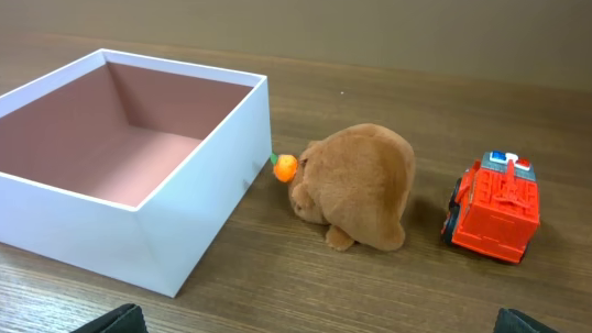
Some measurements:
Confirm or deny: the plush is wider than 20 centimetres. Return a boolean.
false
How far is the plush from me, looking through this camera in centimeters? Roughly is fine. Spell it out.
twenty-seven centimetres
